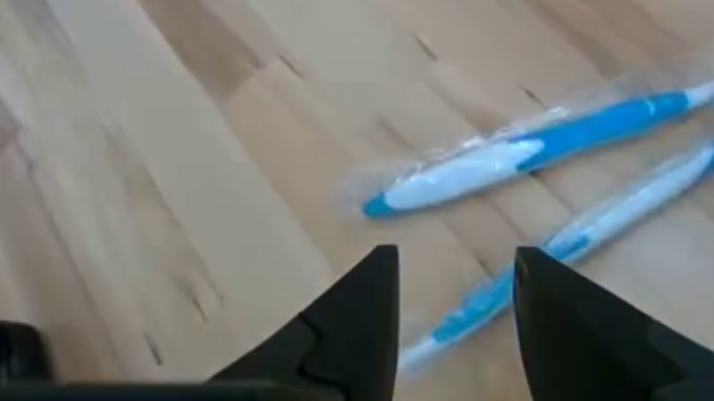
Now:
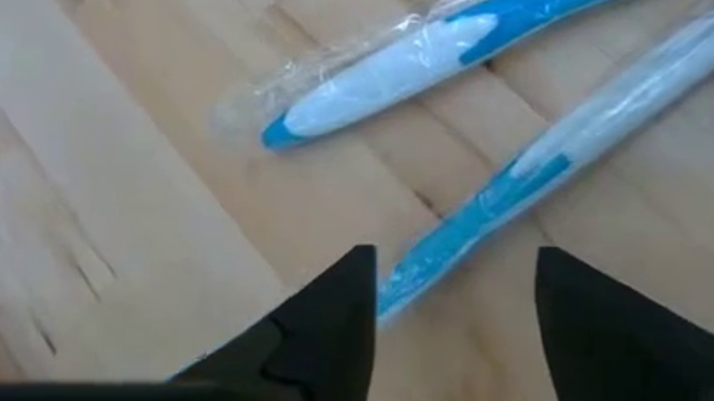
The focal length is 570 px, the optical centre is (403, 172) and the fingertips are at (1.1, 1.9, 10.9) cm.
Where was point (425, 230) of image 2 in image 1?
[478, 283]
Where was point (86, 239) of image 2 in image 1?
[204, 274]
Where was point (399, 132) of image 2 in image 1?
[466, 213]
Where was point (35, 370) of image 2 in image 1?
[140, 374]
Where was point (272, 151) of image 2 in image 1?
[369, 218]
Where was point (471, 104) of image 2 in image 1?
[519, 199]
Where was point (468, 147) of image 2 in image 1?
[513, 228]
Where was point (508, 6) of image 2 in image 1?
[551, 136]
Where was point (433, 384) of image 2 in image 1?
out of view
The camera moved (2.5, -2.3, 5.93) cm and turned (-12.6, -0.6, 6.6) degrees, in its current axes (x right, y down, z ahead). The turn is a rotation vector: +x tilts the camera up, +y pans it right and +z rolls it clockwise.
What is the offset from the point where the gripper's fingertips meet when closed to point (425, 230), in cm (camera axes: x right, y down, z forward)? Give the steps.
Same point in image 1: (478, 283)
Lens distortion: small
Corrected for the turn = (478, 283) rotated by (12.6, 0.6, -6.6) degrees = (488, 147)
Disparity in y = 147 - 230 = -83 px
Pixels from centre = 147 - 172 = -25 px
Depth = (focal length × move down - pixels from centre × move ahead) / disparity = (570 × (-2.3) - (-25) × 5.93) / (-83) = (-1311 - (-148.25)) / (-83) = -1162.75 / (-83) = 14.0 cm
Right of the camera = (x - centre x) × depth / focal length = (425 - 403) × 14.0 / 570 = 0.5 cm
Down from the camera = (y - centre y) × depth / focal length = (230 - 172) × 14.0 / 570 = 1.4 cm
From the fingertips = (right, down, depth) - fingertips = (0.5, 1.4, 14.0) - (1.1, 1.9, 10.9) = (-0.6, -0.5, 3.1) cm
Would closing now pinch that exact spot? no
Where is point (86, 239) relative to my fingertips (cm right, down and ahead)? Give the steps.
Same point in image 1: (204, 274)
Lens distortion: small
Corrected for the turn = (204, 274) rotated by (12.6, 0.6, -6.6) degrees = (220, 169)
Disparity in x = 220 - 86 = 134 px
Pixels from centre = 220 - 403 = -183 px
Depth = (focal length × move right - pixels from centre × move ahead) / disparity = (570 × 2.5 - (-183) × 5.93) / 134 = (1425 - (-1085.19)) / 134 = 2510.19 / 134 = 18.7 cm
Right of the camera = (x - centre x) × depth / focal length = (86 - 403) × 18.7 / 570 = -10.4 cm
Down from the camera = (y - centre y) × depth / focal length = (239 - 172) × 18.7 / 570 = 2.2 cm
From the fingertips = (right, down, depth) - fingertips = (-10.4, 2.2, 18.7) - (1.1, 1.9, 10.9) = (-11.5, 0.3, 7.8) cm
Would closing now pinch that exact spot? no
